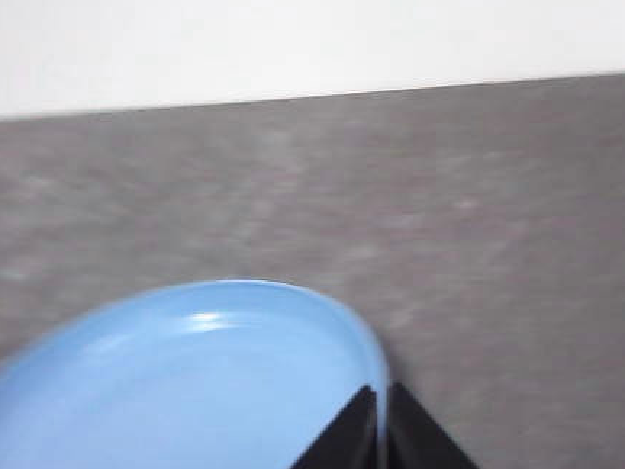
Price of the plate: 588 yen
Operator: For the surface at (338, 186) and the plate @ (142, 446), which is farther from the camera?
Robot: The farther one is the surface at (338, 186).
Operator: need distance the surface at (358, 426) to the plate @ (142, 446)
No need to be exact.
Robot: My estimate is 238 millimeters.
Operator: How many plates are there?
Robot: There is one plate.
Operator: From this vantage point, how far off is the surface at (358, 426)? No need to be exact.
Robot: The depth is 102 millimeters.
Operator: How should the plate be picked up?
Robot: Grip it gently by the rim and keep it level as you lift.
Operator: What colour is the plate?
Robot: Light blue.
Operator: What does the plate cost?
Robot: 588 yen.
